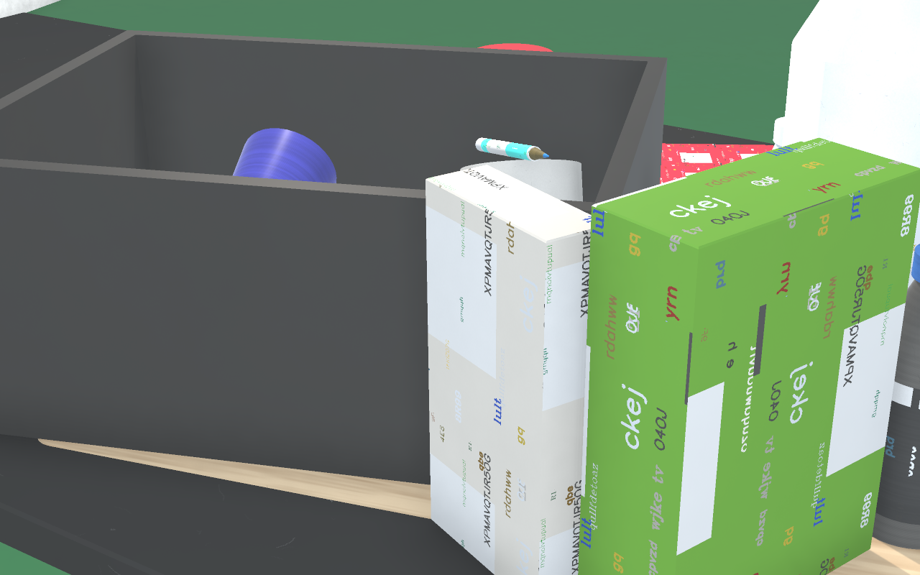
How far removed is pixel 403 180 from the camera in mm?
1004

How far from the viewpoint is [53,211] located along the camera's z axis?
2.432ft

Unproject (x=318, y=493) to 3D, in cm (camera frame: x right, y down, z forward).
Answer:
(-7.8, 11.4, 75.2)

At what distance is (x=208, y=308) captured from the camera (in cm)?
74.5

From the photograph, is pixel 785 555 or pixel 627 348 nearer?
pixel 627 348

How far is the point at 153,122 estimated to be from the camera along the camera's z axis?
103.0 centimetres

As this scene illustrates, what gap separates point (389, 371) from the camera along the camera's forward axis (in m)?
0.735

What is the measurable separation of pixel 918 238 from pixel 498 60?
1.130 feet

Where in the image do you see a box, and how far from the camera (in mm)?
[507, 369], 626 mm

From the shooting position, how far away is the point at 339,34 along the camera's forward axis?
464.0 cm

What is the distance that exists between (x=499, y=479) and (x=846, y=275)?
0.188m

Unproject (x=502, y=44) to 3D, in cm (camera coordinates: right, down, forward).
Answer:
(3.4, -19.6, 110.1)

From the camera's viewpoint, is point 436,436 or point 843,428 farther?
point 436,436

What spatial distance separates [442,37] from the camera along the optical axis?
15.050ft

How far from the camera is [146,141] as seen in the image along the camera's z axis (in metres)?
1.038

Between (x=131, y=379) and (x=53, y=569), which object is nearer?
(x=131, y=379)

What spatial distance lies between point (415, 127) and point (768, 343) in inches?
17.91

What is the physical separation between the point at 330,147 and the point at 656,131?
25.0 cm
